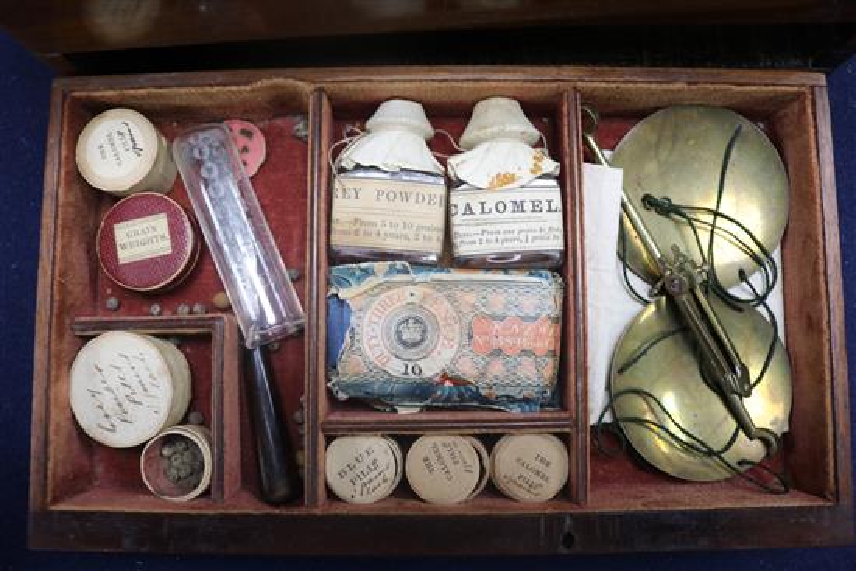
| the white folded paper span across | 6cm |
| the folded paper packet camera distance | 29cm |
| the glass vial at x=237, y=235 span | 8cm |
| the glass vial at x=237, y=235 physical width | 2cm |
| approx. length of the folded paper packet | 7cm |
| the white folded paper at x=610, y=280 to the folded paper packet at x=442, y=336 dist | 6cm |
